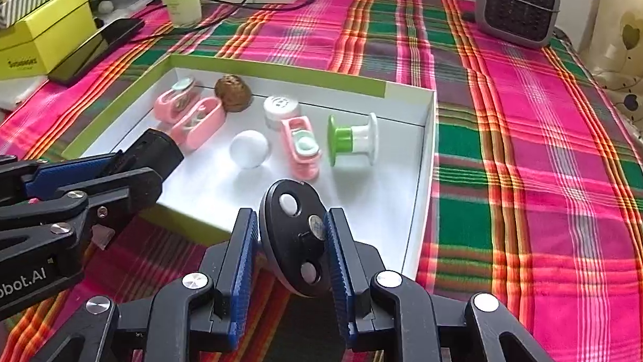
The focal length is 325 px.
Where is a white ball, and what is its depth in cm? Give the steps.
Position in the image: (249, 149)
Endpoints: (235, 163), (263, 135)
Apparent size = √((263 − 235)² + (163 − 135)²) = 40 px
Physical size ≈ 2.8 cm
Depth = focal length × physical size / apparent size = 325 × 2.8 / 40 = 22.7 cm
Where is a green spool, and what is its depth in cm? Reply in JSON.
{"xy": [350, 140], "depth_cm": 20.4}
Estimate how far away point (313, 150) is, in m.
0.199
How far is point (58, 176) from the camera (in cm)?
12.9
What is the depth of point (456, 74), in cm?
29.0
